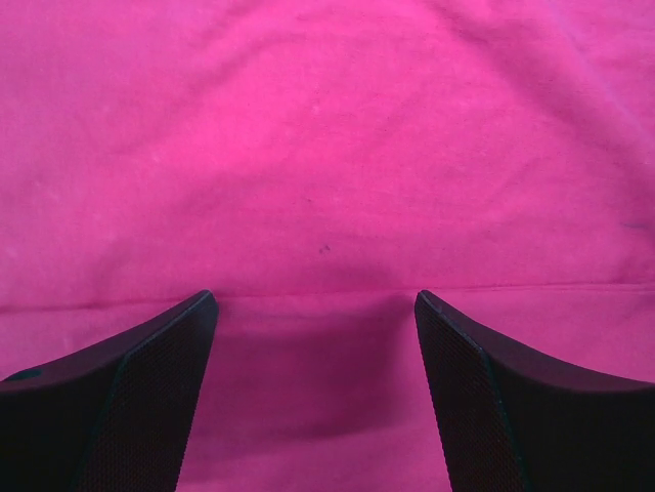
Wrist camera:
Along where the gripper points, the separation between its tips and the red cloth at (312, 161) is five centimetres.
